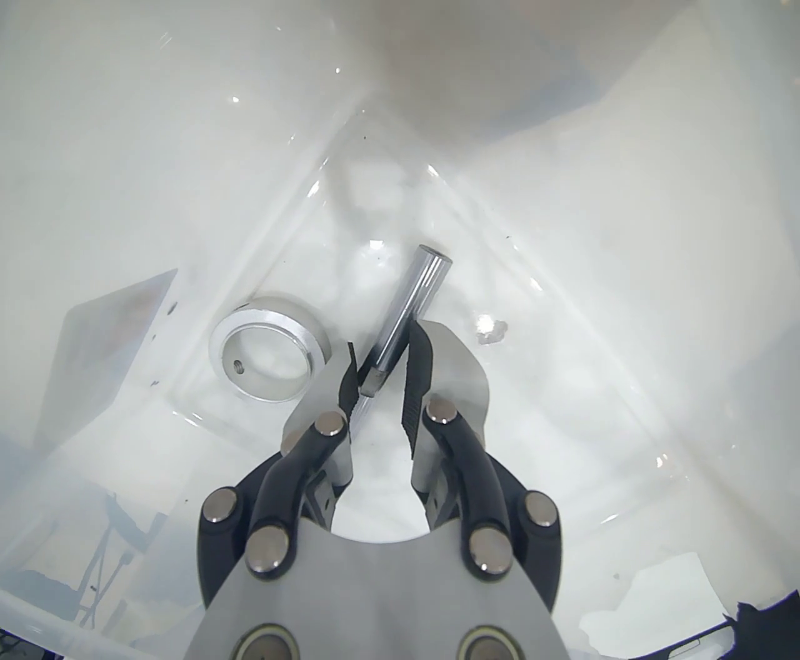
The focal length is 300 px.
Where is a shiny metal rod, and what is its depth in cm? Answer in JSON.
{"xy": [412, 295], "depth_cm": 13.0}
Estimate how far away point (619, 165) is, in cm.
10.9
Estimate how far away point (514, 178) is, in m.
0.114
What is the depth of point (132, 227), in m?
0.120
